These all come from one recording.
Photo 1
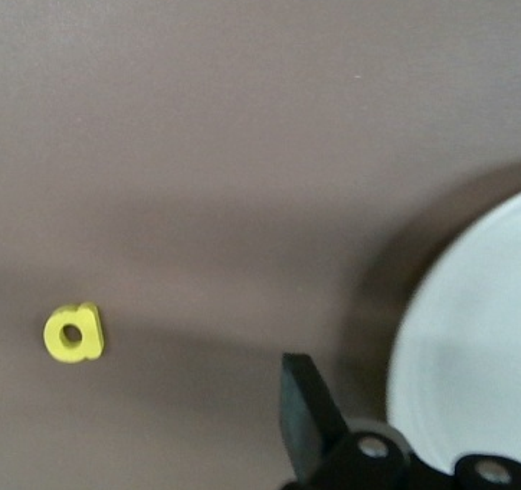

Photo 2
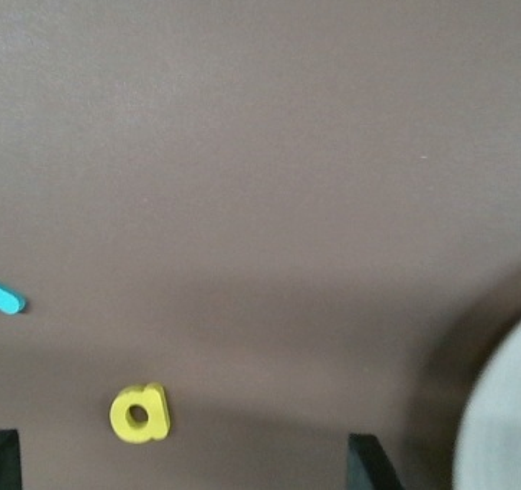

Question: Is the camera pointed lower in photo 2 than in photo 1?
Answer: no

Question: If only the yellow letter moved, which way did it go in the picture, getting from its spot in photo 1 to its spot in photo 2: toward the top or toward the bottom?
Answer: toward the bottom

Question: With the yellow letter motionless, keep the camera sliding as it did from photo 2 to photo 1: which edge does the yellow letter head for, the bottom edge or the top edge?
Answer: the top edge

